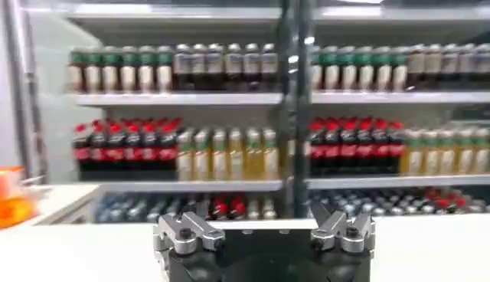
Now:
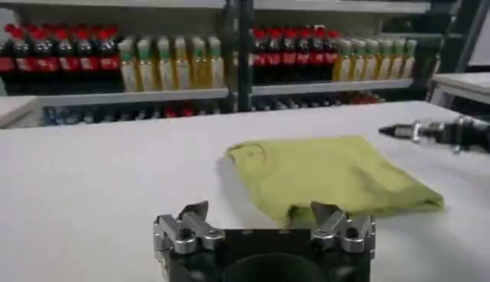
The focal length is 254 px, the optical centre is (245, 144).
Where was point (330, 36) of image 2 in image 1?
[393, 127]
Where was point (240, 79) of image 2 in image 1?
[296, 171]
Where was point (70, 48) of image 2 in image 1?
[137, 139]
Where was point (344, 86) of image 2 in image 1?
[415, 181]
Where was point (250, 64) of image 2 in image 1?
[306, 156]
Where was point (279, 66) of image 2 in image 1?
[337, 158]
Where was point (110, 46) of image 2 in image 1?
[171, 137]
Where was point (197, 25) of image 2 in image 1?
[252, 119]
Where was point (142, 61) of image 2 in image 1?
[199, 152]
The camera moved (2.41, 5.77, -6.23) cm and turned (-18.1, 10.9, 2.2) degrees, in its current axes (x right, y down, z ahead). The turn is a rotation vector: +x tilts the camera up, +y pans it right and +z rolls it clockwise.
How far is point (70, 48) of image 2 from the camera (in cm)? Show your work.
In image 1: (137, 139)
Lens distortion: small
Corrected for the turn = (137, 139) rotated by (18.1, -10.9, -2.2) degrees = (63, 56)
Parallax in y = 56 - 48 = 8 px, too small to triangulate
Depth by eye ≈ 94.3 cm
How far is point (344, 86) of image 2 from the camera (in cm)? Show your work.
In image 1: (415, 181)
Lens distortion: small
Corrected for the turn = (415, 181) rotated by (18.1, -10.9, -2.2) degrees = (353, 95)
Parallax in x = 353 - 344 = 9 px, too small to triangulate
Depth by eye ≈ 122.7 cm
